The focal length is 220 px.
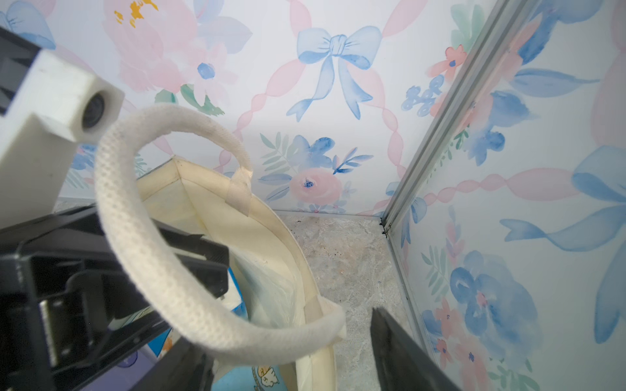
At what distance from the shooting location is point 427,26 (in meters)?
0.368

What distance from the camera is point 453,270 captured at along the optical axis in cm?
42.4

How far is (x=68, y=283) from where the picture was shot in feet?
0.313

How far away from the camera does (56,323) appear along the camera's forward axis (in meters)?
0.094

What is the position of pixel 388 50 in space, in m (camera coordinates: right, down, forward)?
(0.160, -0.241, 0.390)

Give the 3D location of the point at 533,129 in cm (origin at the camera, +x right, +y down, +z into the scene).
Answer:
(31.8, -8.3, 29.5)

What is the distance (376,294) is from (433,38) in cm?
48.5

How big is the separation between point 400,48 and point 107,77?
55.0cm

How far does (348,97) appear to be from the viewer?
1.459 ft

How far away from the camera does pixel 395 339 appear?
0.243 ft

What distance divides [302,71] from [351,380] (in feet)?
1.759

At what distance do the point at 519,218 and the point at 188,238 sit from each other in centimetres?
41.5

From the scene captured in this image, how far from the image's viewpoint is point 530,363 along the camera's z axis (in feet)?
0.921

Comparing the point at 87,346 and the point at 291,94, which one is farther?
the point at 291,94

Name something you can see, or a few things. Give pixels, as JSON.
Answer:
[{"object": "handle", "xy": [135, 237]}]

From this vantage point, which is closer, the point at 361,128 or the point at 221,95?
the point at 221,95

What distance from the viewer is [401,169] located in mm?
563

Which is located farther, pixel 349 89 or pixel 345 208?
pixel 345 208
